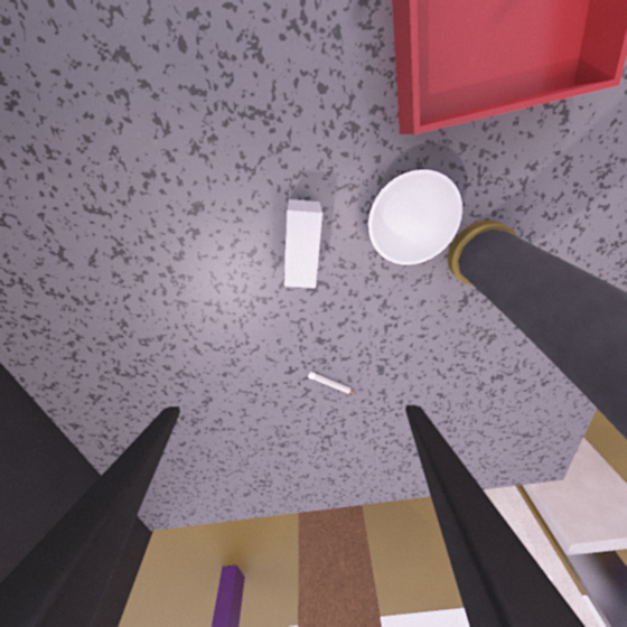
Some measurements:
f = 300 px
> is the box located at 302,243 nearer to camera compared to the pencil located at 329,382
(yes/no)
yes
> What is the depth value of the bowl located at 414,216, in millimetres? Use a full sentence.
In camera coordinates, the bowl located at 414,216 has a depth of 401 millimetres.
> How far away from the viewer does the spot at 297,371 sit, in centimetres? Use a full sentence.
Relative to the camera, the spot at 297,371 sits at a depth of 53.5 centimetres.
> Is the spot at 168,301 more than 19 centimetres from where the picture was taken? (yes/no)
yes
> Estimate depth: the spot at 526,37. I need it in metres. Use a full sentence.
The spot at 526,37 appears at a camera distance of 0.312 metres.
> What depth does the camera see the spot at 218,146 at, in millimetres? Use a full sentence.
Along the camera's viewing axis, the spot at 218,146 is 354 millimetres out.
